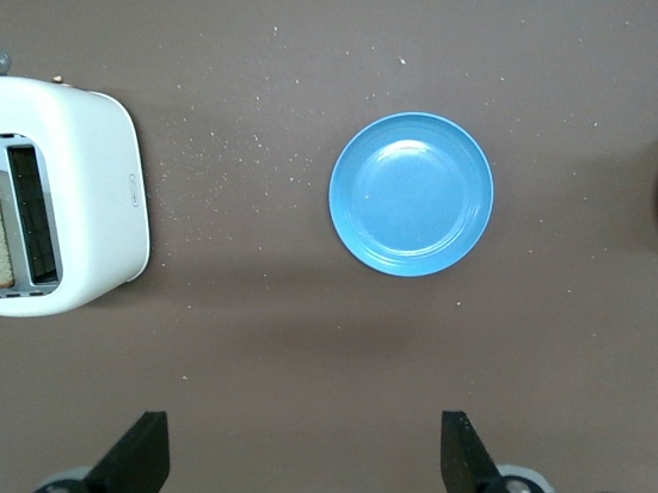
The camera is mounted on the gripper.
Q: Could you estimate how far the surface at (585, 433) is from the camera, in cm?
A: Roughly 63.7 cm
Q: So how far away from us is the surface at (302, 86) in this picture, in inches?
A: Roughly 21.9 in
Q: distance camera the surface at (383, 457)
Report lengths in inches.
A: Roughly 25.5 in
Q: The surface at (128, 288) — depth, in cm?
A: Roughly 60.5 cm
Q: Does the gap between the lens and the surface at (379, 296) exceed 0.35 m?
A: Yes
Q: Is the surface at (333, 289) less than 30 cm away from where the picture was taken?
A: No
